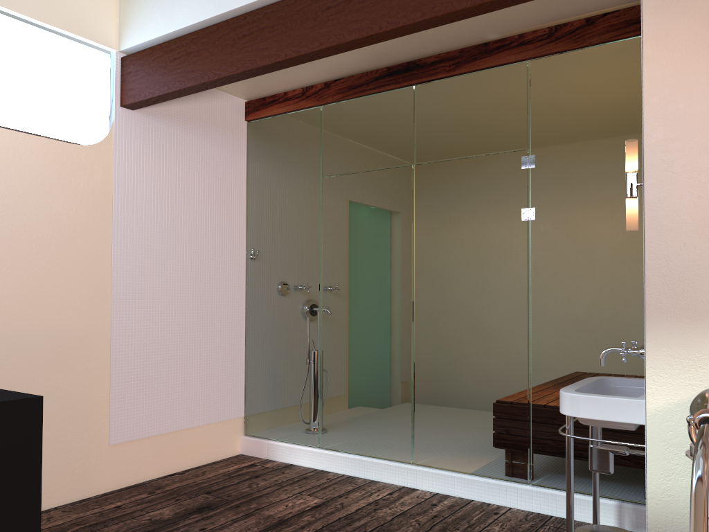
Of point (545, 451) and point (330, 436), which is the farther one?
point (330, 436)

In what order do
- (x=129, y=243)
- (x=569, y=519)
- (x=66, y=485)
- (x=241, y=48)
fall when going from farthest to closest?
(x=129, y=243) → (x=66, y=485) → (x=241, y=48) → (x=569, y=519)

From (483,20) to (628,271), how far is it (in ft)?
4.84

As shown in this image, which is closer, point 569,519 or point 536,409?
point 569,519

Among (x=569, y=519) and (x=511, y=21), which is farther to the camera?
(x=511, y=21)

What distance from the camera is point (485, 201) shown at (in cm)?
336

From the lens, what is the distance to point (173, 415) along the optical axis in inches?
151

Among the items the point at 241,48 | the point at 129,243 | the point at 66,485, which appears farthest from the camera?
the point at 129,243

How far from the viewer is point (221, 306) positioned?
417 cm

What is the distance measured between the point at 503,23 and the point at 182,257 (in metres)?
2.32

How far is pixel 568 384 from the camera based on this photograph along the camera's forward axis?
3.10 meters

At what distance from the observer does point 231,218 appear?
4.26 meters

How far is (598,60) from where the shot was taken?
3.07 metres

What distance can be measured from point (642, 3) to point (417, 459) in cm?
256

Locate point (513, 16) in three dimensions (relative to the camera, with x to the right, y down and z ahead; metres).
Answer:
(0.81, -1.40, 3.13)

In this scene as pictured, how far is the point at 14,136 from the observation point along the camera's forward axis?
306 cm

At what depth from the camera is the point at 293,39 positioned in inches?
112

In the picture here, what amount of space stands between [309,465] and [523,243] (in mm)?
1984

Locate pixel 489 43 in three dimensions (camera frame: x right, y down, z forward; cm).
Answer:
(74, -136, 339)

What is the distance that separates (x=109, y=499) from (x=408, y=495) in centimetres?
165

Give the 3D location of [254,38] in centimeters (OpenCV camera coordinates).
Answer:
(-49, -123, 299)

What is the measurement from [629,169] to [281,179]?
2.50 m

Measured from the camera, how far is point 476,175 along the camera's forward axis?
11.2ft
